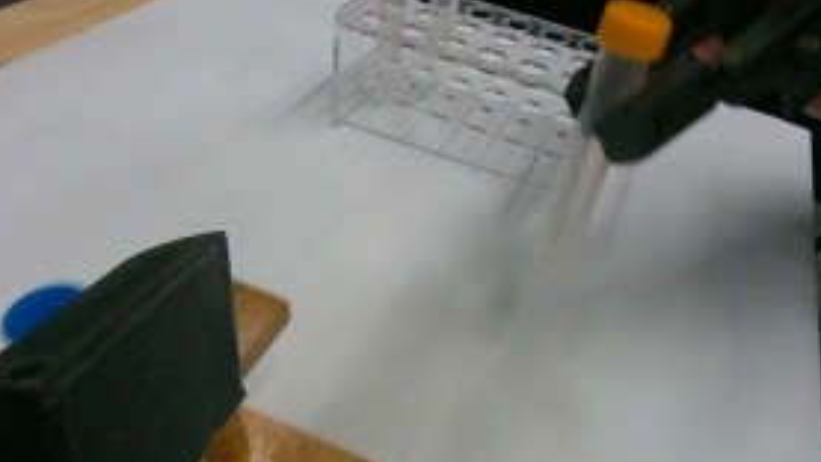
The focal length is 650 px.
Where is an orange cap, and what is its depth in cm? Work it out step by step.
Position in the image: (632, 31)
Opposite edges: (604, 19), (669, 40)
Size in the image = √((669 − 604)² + (40 − 19)²) = 68 px
Real size ≈ 2.1 cm
Depth = focal length × real size ÷ size in the image = 650 × 2.1 ÷ 68 = 20.1 cm
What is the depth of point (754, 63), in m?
0.197
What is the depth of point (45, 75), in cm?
39.4
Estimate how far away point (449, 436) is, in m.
0.255
